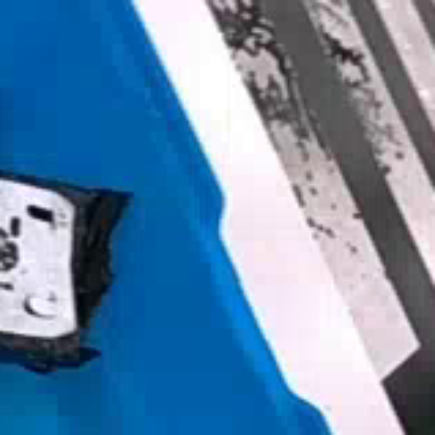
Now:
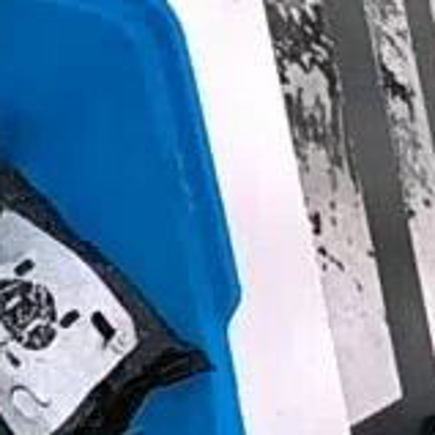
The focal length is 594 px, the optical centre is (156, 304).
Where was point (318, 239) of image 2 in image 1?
[304, 210]
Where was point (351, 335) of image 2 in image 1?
[357, 298]
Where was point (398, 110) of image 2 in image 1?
[350, 74]
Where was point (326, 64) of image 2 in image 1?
[271, 44]
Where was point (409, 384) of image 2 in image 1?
[423, 333]
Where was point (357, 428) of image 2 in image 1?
[385, 382]
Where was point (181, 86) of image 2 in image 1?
[131, 26]
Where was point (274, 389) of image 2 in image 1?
[281, 310]
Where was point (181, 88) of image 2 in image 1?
[131, 29]
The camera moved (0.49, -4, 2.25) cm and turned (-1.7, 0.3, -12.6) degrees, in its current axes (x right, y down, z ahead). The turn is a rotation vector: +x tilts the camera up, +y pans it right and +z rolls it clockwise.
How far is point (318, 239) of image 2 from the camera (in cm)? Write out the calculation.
Same point in image 1: (304, 210)
Lens distortion: small
Corrected for the turn = (304, 210) rotated by (1.7, -0.3, 12.6) degrees = (320, 227)
Disparity in y = 227 − 239 = -12 px
Pixels from centre = 227 − 304 = -77 px
Depth = (focal length × move down − pixels from centre × move ahead) / disparity = (594 × (-4) − (-77) × 2.25) / (-12) = (-2376 − (-173.25)) / (-12) = -2202.75 / (-12) = 183.6 cm
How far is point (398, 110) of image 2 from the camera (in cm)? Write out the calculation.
Same point in image 1: (350, 74)
Lens distortion: small
Corrected for the turn = (350, 74) rotated by (1.7, -0.3, 12.6) degrees = (396, 102)
Disparity in y = 102 − 110 = -8 px, too small to triangulate
Depth by eye ≈ 237.2 cm
